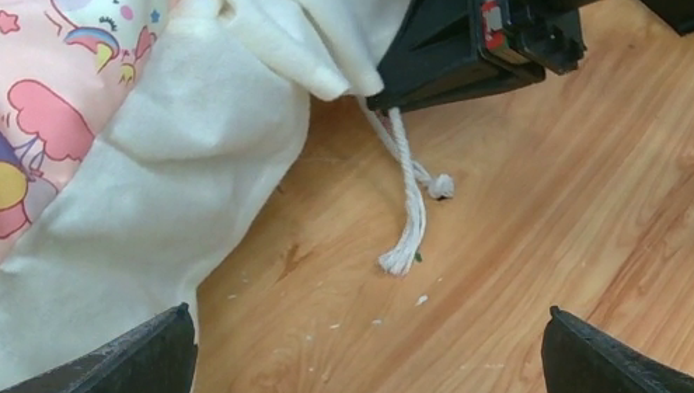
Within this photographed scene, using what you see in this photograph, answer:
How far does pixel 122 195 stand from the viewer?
0.627ft

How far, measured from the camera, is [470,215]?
33.9 centimetres

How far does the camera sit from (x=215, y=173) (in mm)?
223

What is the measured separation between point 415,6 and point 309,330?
0.166 m

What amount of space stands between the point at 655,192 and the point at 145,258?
288 millimetres

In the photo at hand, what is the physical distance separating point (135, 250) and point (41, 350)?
0.149 ft

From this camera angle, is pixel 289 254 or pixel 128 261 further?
pixel 289 254

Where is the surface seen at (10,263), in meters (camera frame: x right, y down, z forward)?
(-0.090, 0.018, 0.164)

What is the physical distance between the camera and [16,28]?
0.177 meters

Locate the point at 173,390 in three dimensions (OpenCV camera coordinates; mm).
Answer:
(-38, 42, 131)

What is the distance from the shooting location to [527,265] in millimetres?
319

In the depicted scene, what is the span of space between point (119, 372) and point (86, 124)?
0.102m

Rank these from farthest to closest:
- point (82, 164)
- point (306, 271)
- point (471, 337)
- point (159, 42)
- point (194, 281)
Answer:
point (306, 271) → point (471, 337) → point (194, 281) → point (159, 42) → point (82, 164)

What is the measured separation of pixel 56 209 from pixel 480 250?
0.216 m

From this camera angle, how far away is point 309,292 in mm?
310

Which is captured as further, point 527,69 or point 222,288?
point 222,288

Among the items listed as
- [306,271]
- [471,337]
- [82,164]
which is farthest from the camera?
[306,271]

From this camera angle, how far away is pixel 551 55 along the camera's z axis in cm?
27.5

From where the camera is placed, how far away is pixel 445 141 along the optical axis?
0.372 m

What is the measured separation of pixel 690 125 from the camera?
0.381 meters

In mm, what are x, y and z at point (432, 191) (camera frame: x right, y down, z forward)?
(48, -2, 340)

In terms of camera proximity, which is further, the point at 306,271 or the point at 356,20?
the point at 306,271

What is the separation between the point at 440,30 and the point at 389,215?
0.338ft
